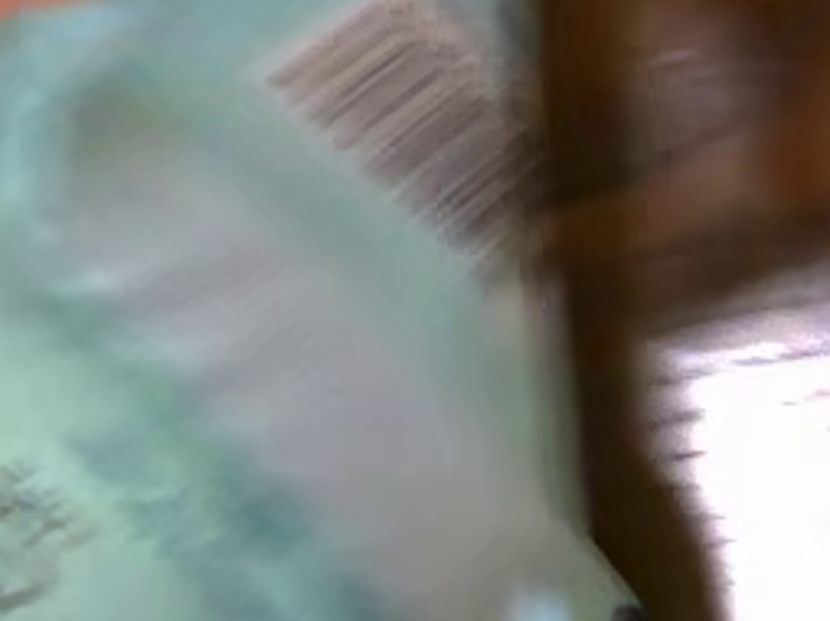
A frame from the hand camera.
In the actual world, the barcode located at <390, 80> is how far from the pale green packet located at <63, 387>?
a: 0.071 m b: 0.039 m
b
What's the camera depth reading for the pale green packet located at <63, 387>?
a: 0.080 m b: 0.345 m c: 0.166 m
a
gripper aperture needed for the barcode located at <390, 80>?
0.017 m
